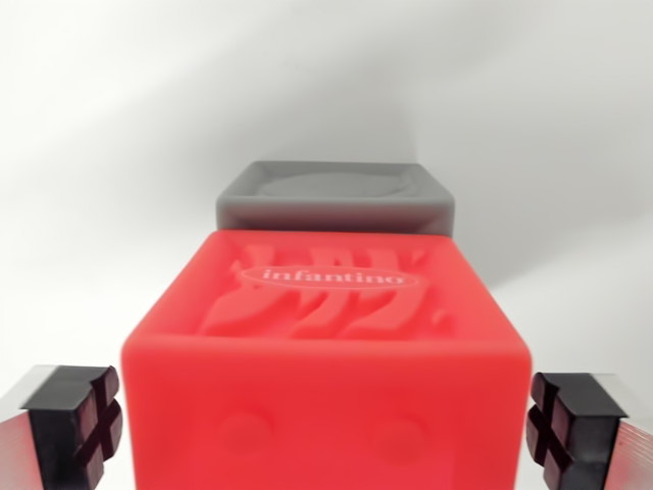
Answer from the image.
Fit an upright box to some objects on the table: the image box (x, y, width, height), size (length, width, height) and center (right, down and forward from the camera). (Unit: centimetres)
- gray rubber block: [217, 161, 237, 75], [5.7, 0.9, 5.2], [0.5, -1.5, 14.1] cm

